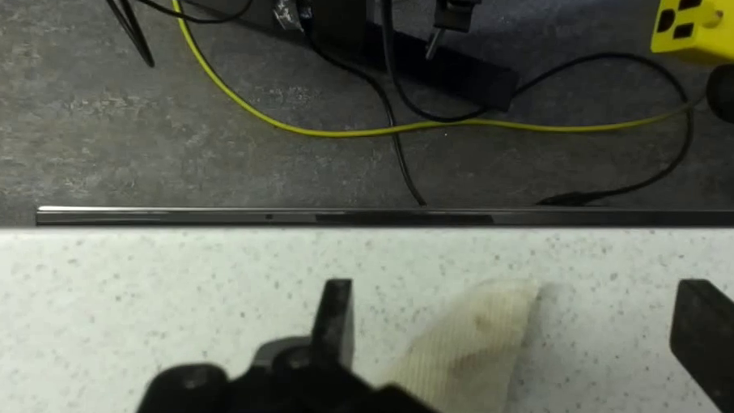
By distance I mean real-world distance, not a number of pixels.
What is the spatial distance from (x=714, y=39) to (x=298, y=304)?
0.660 ft

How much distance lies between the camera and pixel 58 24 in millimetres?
1154

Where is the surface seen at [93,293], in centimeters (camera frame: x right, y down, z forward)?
(-10.1, 3.2, 22.5)

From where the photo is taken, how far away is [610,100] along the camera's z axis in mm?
1135

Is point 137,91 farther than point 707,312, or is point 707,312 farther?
point 137,91

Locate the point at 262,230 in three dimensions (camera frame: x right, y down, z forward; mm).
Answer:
(-39, 9, 226)

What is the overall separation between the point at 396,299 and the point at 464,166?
3.059 ft

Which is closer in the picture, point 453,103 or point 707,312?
point 707,312

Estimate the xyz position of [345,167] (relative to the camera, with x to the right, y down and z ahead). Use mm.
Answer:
(-41, -75, 1140)

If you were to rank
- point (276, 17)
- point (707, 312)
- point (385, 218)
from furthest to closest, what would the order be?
1. point (276, 17)
2. point (385, 218)
3. point (707, 312)

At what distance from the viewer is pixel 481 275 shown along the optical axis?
0.225 meters

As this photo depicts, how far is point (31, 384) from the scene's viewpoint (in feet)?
0.736

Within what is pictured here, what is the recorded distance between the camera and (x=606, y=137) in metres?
1.133

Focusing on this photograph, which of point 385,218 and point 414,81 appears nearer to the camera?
point 385,218

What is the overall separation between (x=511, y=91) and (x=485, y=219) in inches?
34.40

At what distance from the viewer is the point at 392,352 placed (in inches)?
8.83

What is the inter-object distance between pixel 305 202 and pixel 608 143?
0.598 m

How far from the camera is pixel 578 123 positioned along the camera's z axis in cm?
113.4

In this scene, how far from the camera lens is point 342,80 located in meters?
1.134

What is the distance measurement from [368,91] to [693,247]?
948 mm

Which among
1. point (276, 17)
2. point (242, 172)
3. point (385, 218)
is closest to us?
point (385, 218)

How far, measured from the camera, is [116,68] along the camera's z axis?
3.773 ft

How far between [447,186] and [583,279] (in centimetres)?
91.5
